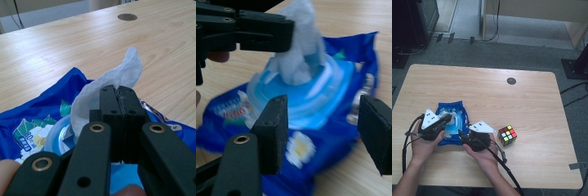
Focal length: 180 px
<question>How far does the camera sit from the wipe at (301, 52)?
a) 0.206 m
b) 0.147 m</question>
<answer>b</answer>
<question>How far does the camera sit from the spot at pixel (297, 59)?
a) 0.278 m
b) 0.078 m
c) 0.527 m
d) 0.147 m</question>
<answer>d</answer>
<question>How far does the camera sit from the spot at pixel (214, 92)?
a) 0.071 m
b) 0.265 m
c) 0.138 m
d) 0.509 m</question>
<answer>b</answer>
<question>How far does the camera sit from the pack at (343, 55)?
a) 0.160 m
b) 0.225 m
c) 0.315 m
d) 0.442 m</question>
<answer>b</answer>
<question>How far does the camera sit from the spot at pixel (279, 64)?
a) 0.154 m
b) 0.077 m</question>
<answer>a</answer>
